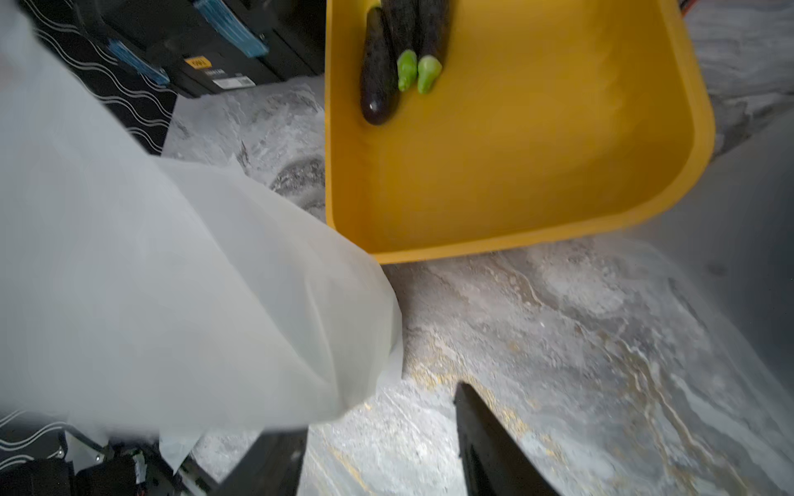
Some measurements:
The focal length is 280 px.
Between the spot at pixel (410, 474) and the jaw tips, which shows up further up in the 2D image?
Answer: The jaw tips are further up in the 2D image.
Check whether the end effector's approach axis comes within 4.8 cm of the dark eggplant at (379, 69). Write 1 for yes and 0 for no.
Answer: 0
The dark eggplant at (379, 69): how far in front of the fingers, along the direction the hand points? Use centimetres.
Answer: I'd say 27.7 cm.
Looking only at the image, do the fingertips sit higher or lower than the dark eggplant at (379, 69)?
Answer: The fingertips are lower in the image.
